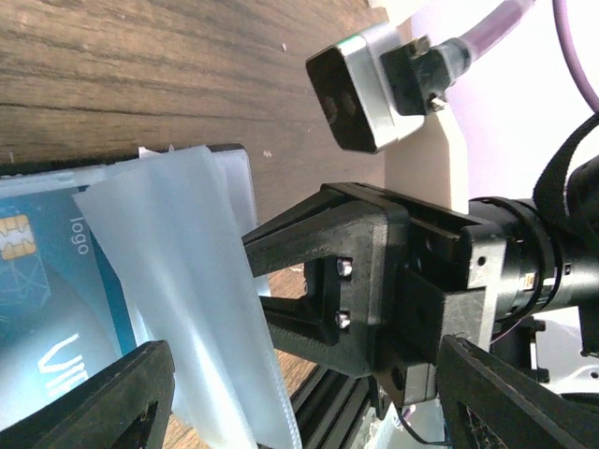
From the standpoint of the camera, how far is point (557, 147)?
58.7cm

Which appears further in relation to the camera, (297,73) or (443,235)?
(297,73)

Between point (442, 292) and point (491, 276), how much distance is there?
0.016 meters

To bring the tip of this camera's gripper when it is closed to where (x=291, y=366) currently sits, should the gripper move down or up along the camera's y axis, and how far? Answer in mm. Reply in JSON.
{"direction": "down", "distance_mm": 57}

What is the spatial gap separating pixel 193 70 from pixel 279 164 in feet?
0.264

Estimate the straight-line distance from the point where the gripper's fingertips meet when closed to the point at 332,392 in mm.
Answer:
228

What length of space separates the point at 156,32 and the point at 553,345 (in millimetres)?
400

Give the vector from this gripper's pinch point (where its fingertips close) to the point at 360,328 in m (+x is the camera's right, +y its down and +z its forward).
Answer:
(0.020, 0.002, 0.039)

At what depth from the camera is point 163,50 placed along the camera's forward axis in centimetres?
15.4

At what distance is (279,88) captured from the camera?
235mm

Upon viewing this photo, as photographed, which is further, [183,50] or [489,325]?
[183,50]

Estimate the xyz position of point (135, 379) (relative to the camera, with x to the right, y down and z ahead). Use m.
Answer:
(-0.036, 0.032, 0.078)

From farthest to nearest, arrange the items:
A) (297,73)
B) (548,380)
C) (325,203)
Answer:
(548,380)
(297,73)
(325,203)

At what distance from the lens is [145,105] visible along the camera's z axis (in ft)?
0.477

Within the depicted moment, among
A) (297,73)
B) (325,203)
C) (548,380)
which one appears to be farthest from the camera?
(548,380)

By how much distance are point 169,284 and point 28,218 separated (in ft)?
0.139

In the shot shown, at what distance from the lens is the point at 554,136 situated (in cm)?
58.5

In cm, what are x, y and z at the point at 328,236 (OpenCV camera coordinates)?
(0.9, 0.3, 12.6)

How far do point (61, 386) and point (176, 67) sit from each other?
0.425ft

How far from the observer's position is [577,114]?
1.862ft

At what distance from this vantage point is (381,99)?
0.127 meters

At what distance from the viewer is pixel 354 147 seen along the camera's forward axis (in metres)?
0.150

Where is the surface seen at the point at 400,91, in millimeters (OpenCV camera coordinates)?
(33, -46, 123)

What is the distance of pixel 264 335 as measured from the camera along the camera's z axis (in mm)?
118

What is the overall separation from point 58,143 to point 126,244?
0.137 feet

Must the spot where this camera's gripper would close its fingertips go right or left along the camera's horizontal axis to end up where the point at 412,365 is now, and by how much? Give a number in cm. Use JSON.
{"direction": "right", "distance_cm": 3.6}

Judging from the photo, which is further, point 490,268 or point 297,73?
point 297,73
